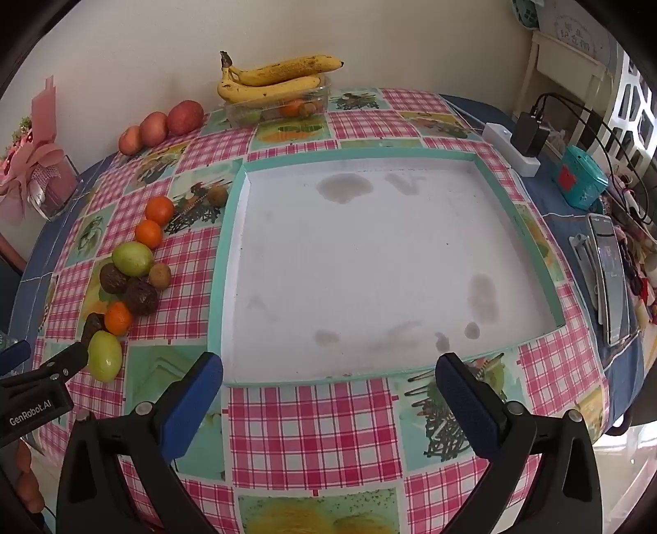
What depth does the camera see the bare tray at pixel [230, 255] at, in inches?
around 8.6 in
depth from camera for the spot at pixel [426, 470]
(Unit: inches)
around 5.2 in
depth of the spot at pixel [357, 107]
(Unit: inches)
around 14.9 in
